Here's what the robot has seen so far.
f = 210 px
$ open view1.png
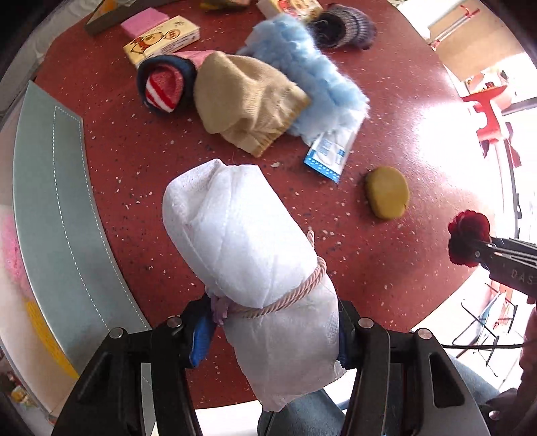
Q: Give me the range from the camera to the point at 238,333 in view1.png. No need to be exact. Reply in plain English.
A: The picture puts the point at 238,333 in view1.png at a depth of 9 centimeters.
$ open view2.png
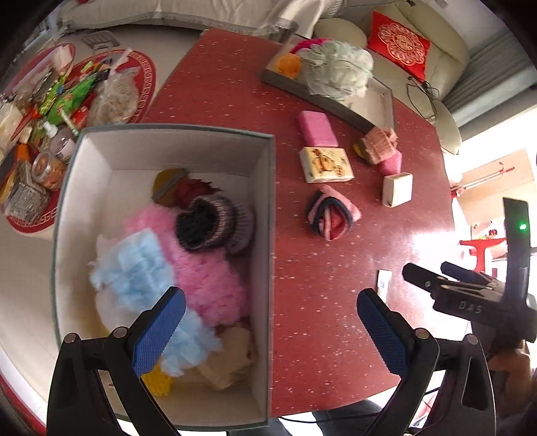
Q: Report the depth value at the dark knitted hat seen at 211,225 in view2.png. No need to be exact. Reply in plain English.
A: The dark knitted hat seen at 211,225 in view2.png lies at roughly 18 centimeters from the camera.
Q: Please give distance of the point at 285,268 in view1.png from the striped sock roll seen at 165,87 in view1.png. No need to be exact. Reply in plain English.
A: The actual distance between the point at 285,268 in view1.png and the striped sock roll seen at 165,87 in view1.png is close to 16 centimeters.
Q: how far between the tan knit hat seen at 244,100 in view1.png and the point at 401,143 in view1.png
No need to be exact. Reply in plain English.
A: The actual distance between the tan knit hat seen at 244,100 in view1.png and the point at 401,143 in view1.png is close to 18 centimeters.
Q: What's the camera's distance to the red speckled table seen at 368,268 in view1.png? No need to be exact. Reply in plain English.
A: The red speckled table seen at 368,268 in view1.png appears at a camera distance of 18 centimeters.
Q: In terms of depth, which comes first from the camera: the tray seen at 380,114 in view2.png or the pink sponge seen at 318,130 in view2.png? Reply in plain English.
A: Between the pink sponge seen at 318,130 in view2.png and the tray seen at 380,114 in view2.png, the nearer to the camera turns out to be the pink sponge.
